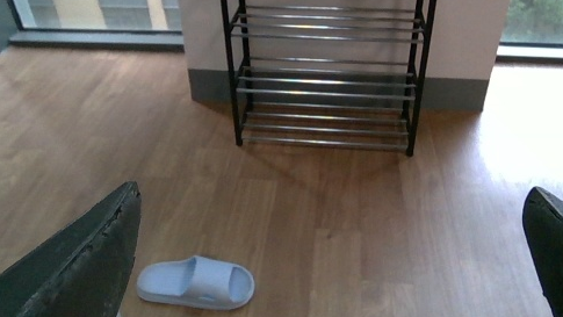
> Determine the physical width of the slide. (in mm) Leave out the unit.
87
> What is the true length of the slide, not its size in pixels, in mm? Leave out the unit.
221
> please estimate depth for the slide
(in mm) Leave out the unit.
835
